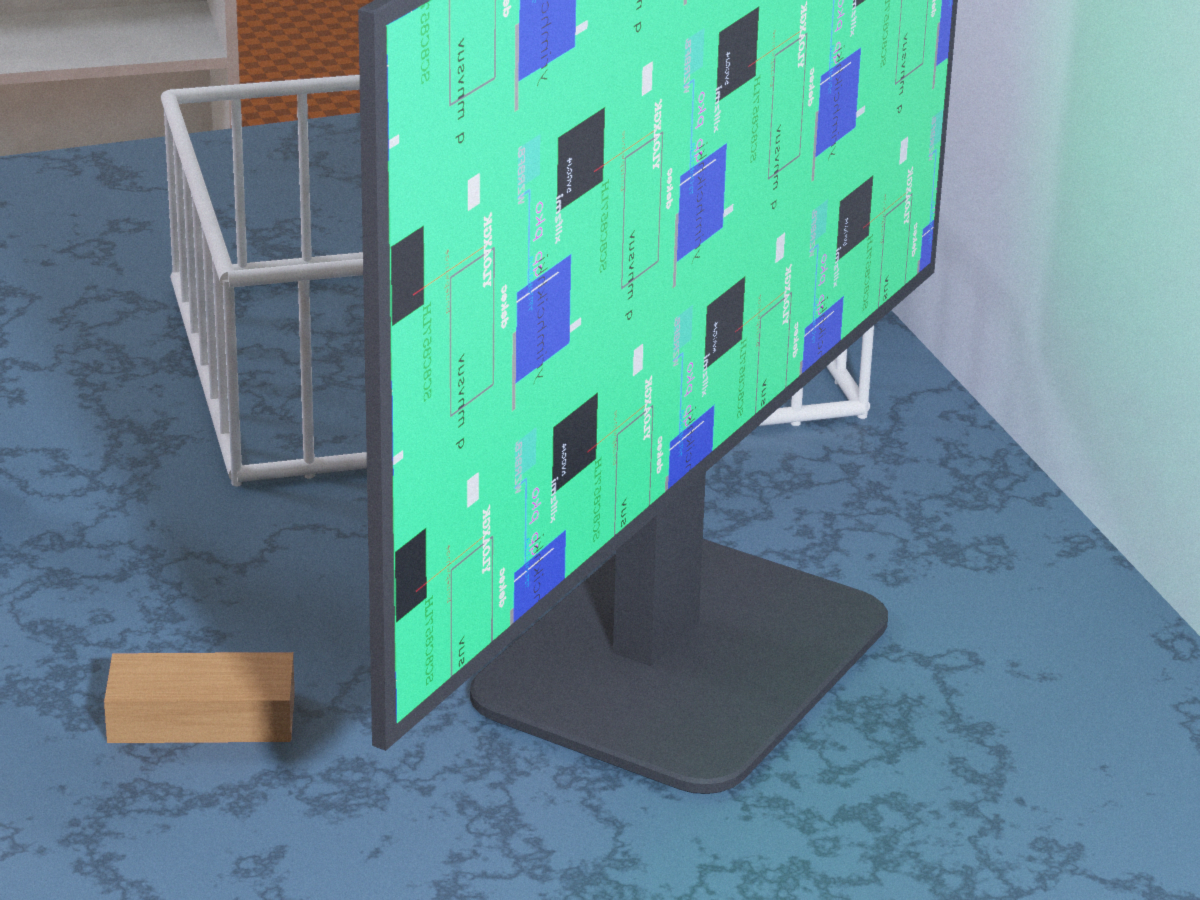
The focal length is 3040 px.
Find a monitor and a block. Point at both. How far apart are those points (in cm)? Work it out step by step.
Monitor: at (622, 347), depth ~ 154.1 cm
Block: at (200, 697), depth ~ 164.0 cm
Difference in the image plane ~ 29.3 cm
Depth difference = 164.0 - 154.1 = 9.9 cm
Total distance = sqrt(difference in the image plane**2 + depth difference**2) = sqrt(29.3**2 + 9.9**2) = 30.9 cm
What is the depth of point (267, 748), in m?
1.648
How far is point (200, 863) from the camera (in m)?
1.559
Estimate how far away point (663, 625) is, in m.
1.706
